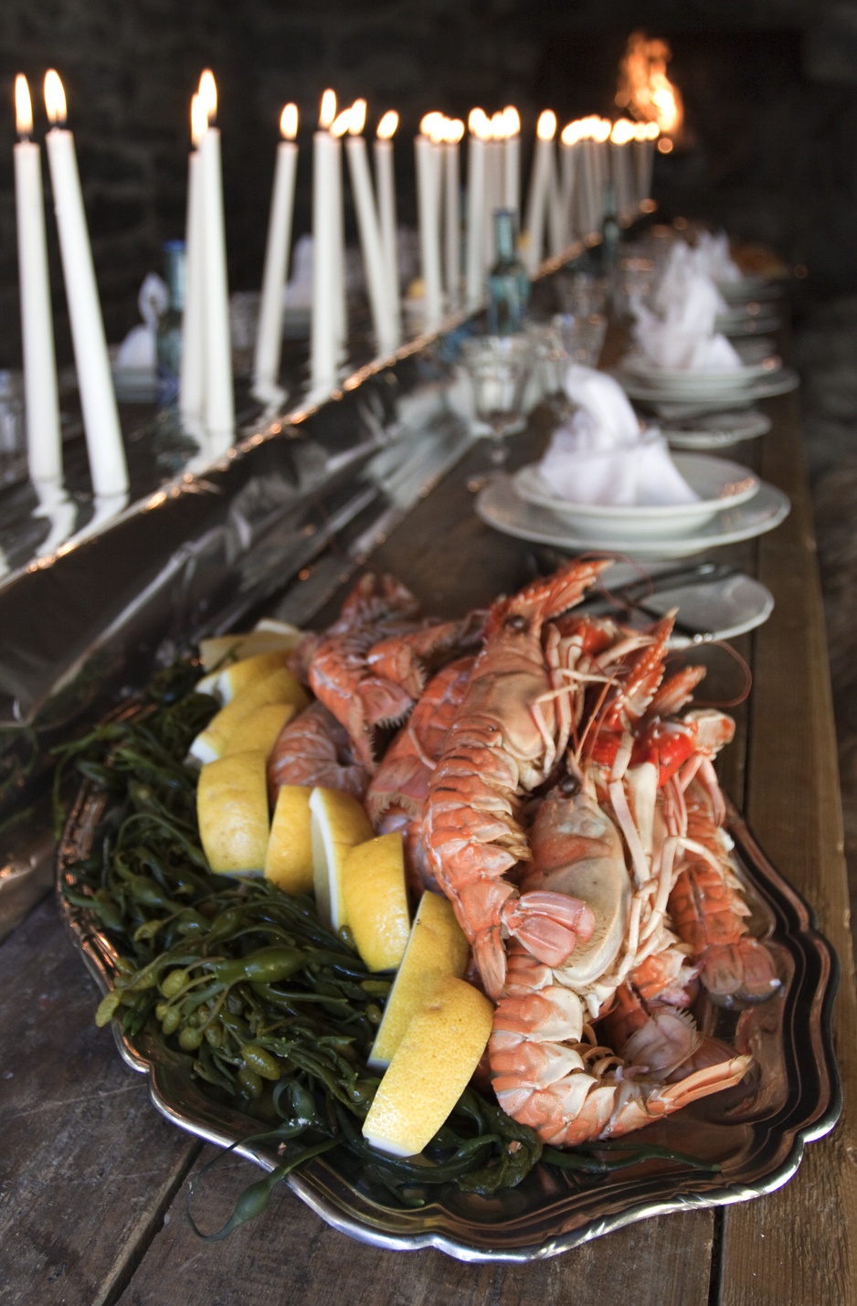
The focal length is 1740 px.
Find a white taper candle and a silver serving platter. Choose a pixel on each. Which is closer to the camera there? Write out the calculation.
White taper candle: pixel (84, 304), depth ≈ 135.0 cm
Silver serving platter: pixel (561, 1198), depth ≈ 94.6 cm
Comparison: 94.6 < 135.0
Answer: silver serving platter
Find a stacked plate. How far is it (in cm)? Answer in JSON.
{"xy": [638, 524], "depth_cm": 149.8}
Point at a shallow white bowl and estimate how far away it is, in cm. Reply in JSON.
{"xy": [648, 516], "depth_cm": 148.8}
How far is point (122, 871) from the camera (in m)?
1.122
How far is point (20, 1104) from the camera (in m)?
1.015
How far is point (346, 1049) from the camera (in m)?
1.011
